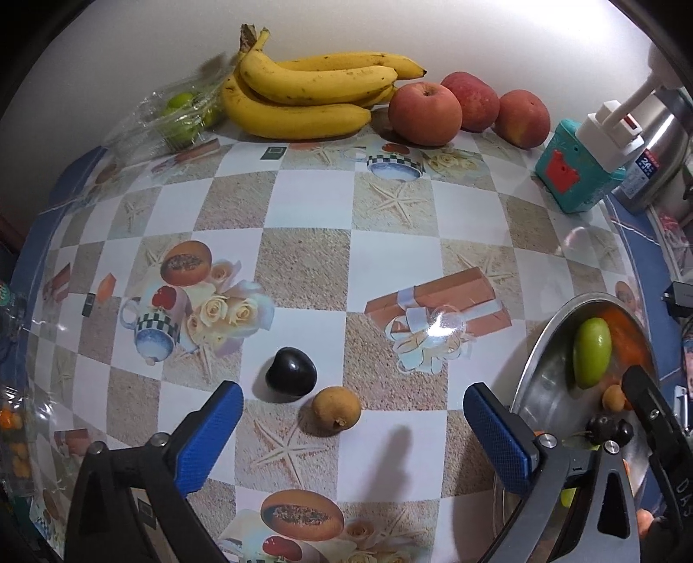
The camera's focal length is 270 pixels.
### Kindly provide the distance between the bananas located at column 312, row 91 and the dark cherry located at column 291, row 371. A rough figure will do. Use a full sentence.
The actual distance between the bananas and the dark cherry is close to 23 cm.

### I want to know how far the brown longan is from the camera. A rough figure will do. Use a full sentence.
The brown longan has a depth from the camera of 13 cm.

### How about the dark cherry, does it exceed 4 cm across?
nope

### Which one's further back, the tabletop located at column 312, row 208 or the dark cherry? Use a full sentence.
As for the tabletop and the dark cherry, the farther away is the tabletop.

